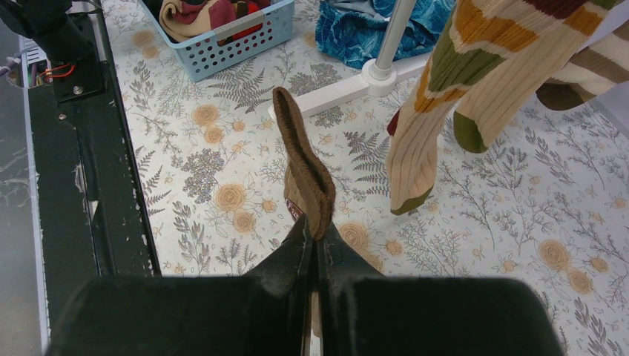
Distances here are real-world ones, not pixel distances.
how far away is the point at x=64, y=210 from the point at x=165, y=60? 11.2 inches.
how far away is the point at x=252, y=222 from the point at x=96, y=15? 20.1 inches.
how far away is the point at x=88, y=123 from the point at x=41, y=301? 10.1 inches.
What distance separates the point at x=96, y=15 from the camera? 23.1 inches.
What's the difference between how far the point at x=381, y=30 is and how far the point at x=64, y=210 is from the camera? 4.8 inches.
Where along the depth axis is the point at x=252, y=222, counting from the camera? 16.7 inches.
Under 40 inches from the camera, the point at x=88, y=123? Yep.
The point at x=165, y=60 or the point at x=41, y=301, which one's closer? The point at x=41, y=301.
